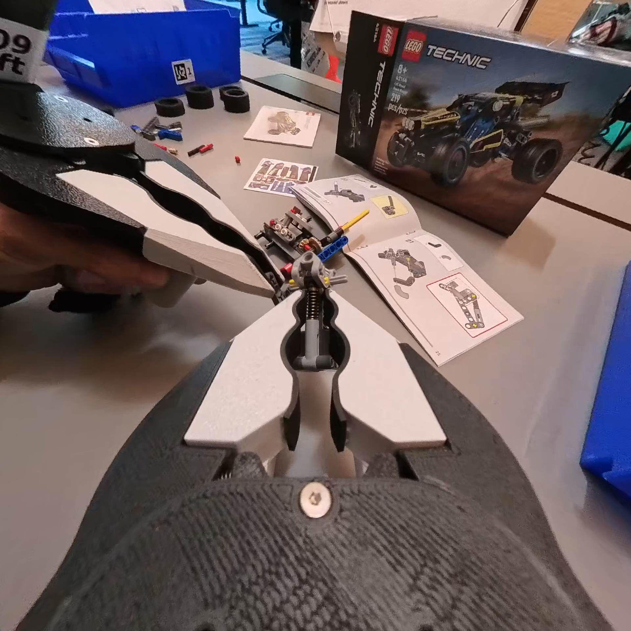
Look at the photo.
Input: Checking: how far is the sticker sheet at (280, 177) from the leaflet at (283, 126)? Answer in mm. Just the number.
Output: 158
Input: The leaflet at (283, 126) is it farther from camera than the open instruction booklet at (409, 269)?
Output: yes
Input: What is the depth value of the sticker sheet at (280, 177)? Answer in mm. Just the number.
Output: 340
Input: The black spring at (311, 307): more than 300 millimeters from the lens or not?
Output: no
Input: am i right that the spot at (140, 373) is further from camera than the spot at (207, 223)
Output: yes
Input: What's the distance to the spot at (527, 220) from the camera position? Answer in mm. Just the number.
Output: 324
